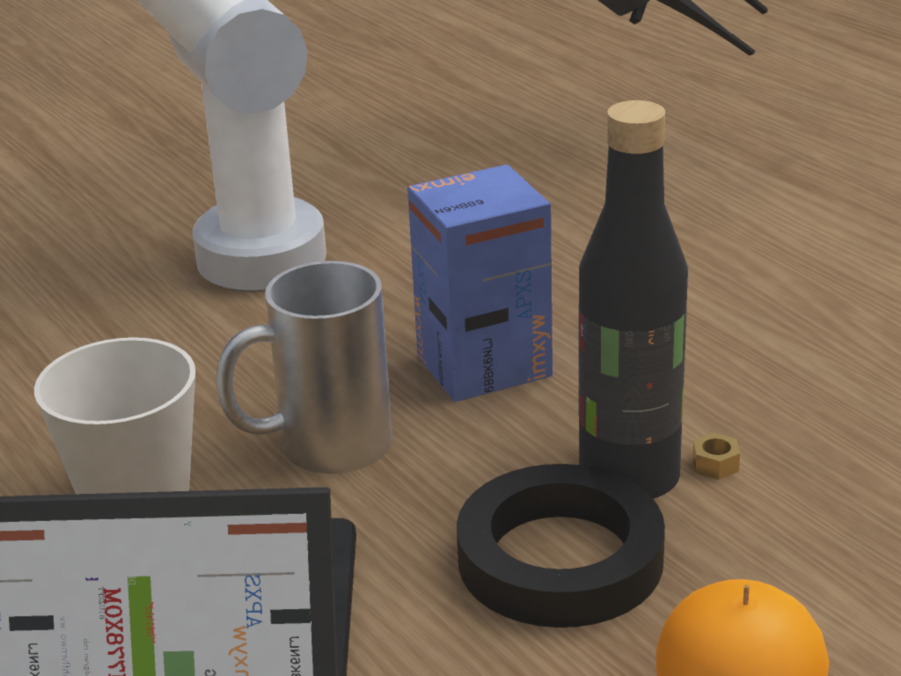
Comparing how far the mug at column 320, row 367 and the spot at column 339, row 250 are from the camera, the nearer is the mug at column 320, row 367.
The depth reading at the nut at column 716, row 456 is 96.6 centimetres.
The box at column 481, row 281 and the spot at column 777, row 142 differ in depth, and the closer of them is the box at column 481, row 281.
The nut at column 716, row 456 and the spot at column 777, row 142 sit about 47.6 centimetres from each other.
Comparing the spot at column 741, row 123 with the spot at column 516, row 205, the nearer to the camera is the spot at column 516, row 205.
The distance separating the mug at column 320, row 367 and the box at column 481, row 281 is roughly 12.4 centimetres.
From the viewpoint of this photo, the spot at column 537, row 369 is 106.4 centimetres away.
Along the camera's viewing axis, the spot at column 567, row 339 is 111.2 centimetres out.
